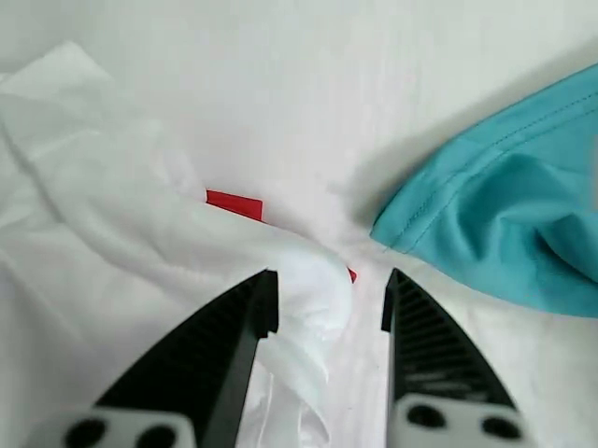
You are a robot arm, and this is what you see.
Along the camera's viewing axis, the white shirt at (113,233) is 16 centimetres out.
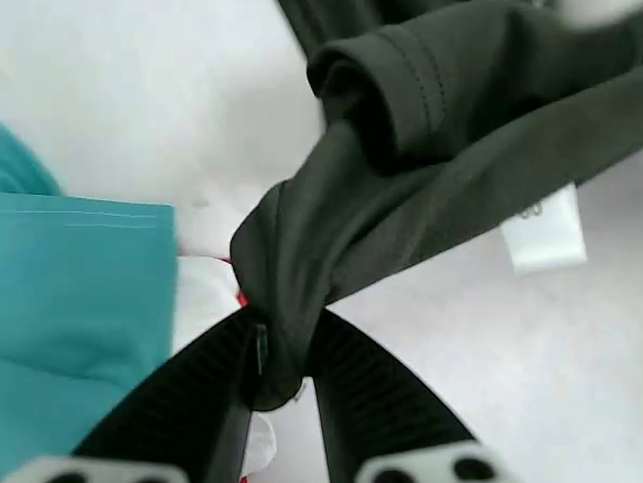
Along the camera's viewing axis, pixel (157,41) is 26 centimetres out.
